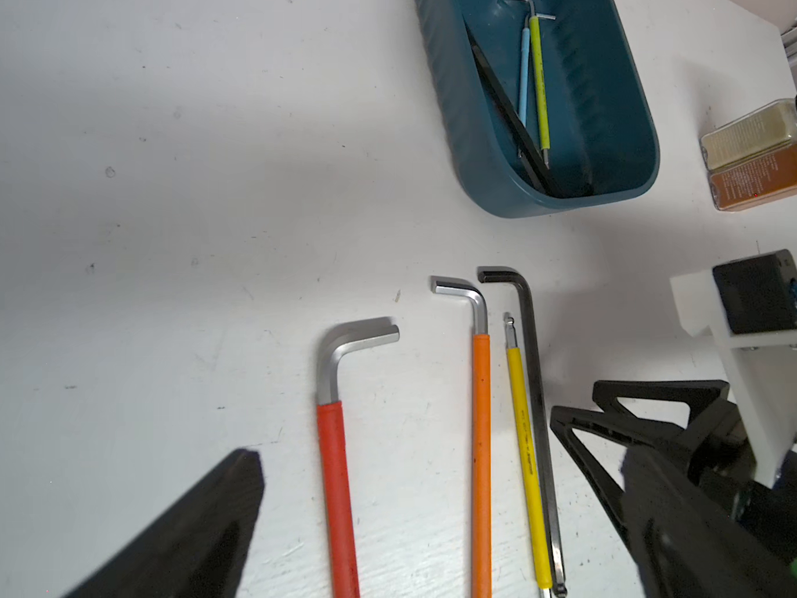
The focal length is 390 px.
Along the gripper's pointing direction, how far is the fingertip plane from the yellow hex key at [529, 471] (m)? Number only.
0.107

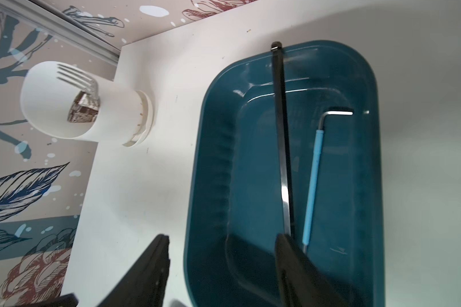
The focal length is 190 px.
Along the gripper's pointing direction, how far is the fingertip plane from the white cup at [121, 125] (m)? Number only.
0.250

